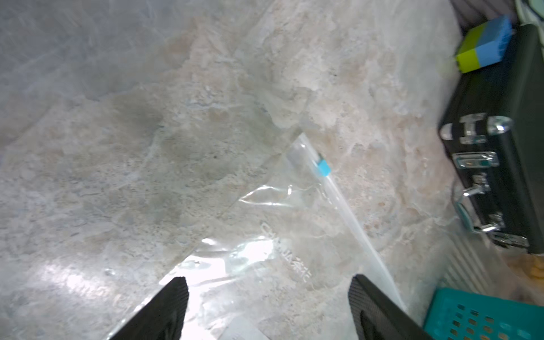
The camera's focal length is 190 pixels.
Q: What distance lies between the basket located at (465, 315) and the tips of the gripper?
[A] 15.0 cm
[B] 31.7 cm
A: B
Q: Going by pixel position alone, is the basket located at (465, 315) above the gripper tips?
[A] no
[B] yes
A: A
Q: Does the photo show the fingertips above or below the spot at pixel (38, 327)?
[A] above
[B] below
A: A
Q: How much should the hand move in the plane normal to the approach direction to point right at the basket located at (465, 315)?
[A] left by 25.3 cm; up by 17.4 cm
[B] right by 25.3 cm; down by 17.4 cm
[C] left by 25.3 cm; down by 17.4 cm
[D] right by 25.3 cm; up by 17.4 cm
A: B
